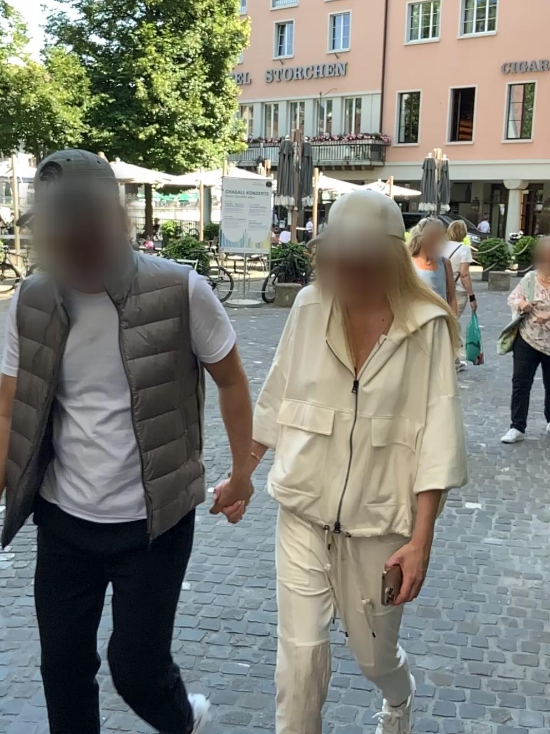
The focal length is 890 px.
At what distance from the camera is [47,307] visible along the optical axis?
2049mm

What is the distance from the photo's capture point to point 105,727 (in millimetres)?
2808

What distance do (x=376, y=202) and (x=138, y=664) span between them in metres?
1.23

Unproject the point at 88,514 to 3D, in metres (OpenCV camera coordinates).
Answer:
(-0.44, 0.35, 2.14)

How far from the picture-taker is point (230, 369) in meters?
2.14

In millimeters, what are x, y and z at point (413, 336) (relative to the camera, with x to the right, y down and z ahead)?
(329, -73, 2109)

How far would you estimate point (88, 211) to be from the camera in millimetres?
1835

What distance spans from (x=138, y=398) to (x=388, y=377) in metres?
0.59

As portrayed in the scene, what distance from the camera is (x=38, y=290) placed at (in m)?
2.08

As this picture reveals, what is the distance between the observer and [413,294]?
214 cm

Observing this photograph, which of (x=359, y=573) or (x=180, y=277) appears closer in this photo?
(x=180, y=277)

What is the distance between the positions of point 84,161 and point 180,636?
7.08ft

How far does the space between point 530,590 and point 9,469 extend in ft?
8.58

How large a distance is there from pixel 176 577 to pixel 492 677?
1556 mm

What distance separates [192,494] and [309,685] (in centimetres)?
55

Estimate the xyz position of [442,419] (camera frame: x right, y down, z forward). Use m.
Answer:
(0.39, 0.12, 2.09)

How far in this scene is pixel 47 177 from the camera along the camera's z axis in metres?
1.82

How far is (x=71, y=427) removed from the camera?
82.3 inches

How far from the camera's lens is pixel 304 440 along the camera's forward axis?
2206 mm
